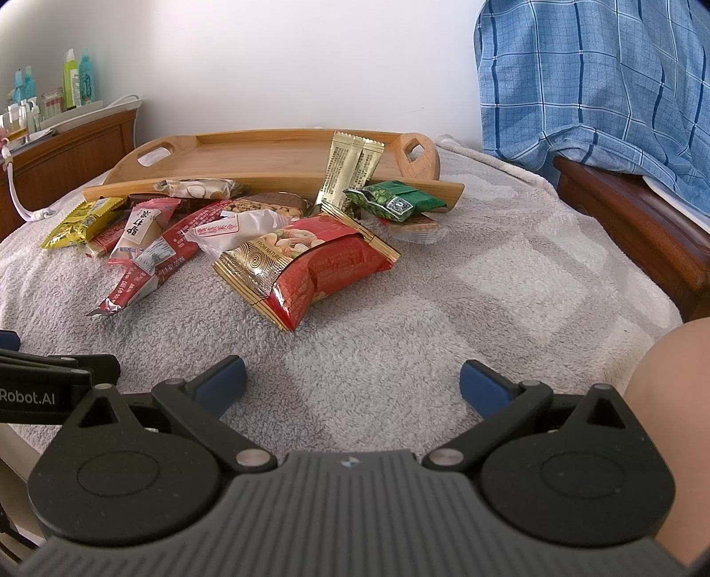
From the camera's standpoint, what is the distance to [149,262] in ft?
0.597

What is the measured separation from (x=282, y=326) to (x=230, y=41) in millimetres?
742

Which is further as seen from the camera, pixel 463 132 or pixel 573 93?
pixel 463 132

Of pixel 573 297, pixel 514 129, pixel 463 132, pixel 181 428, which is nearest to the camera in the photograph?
pixel 181 428

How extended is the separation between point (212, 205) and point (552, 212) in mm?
312

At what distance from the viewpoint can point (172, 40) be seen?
0.549 metres

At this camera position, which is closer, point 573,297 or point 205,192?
point 573,297

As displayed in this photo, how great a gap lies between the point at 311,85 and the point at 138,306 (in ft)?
2.080

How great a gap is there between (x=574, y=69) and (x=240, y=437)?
0.682 metres

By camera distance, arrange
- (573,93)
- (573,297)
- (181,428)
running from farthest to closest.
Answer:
(573,93) > (573,297) > (181,428)

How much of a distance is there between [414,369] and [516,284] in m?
0.101

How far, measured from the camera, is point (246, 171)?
1.049 feet

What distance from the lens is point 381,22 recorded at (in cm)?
53.1

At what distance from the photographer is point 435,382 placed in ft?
0.478

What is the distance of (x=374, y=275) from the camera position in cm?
20.0

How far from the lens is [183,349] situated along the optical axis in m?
0.153

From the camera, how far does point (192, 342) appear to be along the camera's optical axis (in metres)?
0.156

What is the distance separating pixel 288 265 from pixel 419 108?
631 mm

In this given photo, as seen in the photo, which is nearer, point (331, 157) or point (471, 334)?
point (471, 334)

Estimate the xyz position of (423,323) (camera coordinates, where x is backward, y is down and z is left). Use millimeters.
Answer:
(-170, 21, -38)

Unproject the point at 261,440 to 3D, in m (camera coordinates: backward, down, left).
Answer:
(-0.122, 0.065, 0.037)

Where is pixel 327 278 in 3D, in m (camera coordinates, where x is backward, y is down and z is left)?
(-0.164, -0.002, 0.012)

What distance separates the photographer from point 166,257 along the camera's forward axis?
0.628 feet
